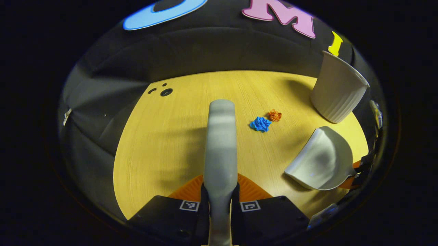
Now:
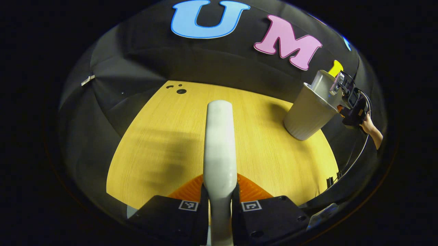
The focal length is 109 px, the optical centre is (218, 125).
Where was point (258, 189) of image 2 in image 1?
on the gripper
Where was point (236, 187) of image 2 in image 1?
on the gripper
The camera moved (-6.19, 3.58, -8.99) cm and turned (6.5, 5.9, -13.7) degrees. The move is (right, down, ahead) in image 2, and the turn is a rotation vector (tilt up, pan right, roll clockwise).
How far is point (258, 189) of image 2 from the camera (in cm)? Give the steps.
In image 1: it moves with the camera, so can't triangulate
Estimated depth ≈ 9.3 cm
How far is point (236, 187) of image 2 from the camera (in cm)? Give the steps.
In image 1: it moves with the camera, so can't triangulate
Estimated depth ≈ 10.1 cm
